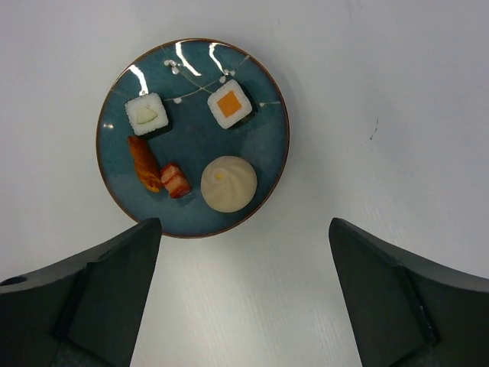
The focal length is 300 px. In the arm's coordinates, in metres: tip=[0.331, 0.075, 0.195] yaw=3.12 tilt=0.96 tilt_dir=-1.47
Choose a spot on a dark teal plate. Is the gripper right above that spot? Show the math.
Dark teal plate: pixel (182, 70)
Spot straight below the gripper: (275, 217)
Error right in the image ≈ -0.100 m
Error up in the image ≈ 0.164 m
Image right, in the arm's axes = (cos(yaw), sin(yaw)) = (cos(3.12), sin(3.12)) = (-1.000, 0.022)
Image up, in the arm's axes = (-sin(yaw), cos(yaw)) = (-0.022, -1.000)
Move = error right × image right + error up × image up = -0.100 × (-1.000, 0.022) + 0.164 × (-0.022, -1.000) = (0.096, -0.166) m
Target = tip + move = (0.331, 0.075) + (0.096, -0.166) = (0.427, -0.091) m
Length of the move = √(0.096² + (-0.166)²) = 0.192 m
Lined up (within 0.02 m)? 0.192 ≥ 0.02, so no
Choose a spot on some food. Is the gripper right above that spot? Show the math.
Food: pixel (228, 183)
Spot straight below the gripper: (275, 217)
Error right in the image ≈ -0.041 m
Error up in the image ≈ 0.033 m
Image right, in the arm's axes = (cos(yaw), sin(yaw)) = (cos(3.12), sin(3.12)) = (-1.000, 0.022)
Image up, in the arm's axes = (-sin(yaw), cos(yaw)) = (-0.022, -1.000)
Move = error right × image right + error up × image up = -0.041 × (-1.000, 0.022) + 0.033 × (-0.022, -1.000) = (0.040, -0.034) m
Target = tip + move = (0.331, 0.075) + (0.040, -0.034) = (0.371, 0.041) m
Length of the move = √(0.040² + (-0.034)²) = 0.052 m
Lined up (within 0.02 m)? 0.052 ≥ 0.02, so no
